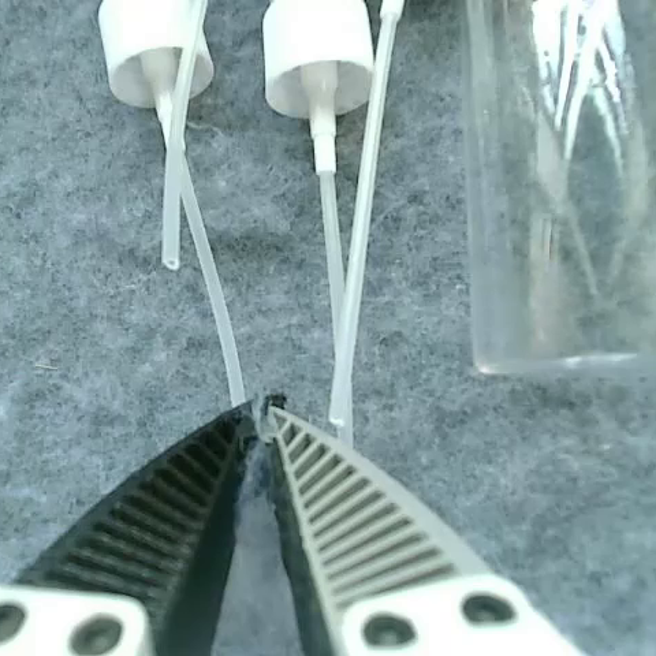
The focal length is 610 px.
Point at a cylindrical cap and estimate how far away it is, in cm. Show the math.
Position in the image: (305, 30)
Edges: (265, 59), (372, 59)
Apparent size = 372 - 265 = 107 px
True size ~ 2.1 cm
Distance from the camera = focal length * true size / apparent size = 610 * 2.1 / 107 = 12.0 cm
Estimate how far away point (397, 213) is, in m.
0.132
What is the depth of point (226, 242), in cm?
14.2
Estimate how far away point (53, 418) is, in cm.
15.1
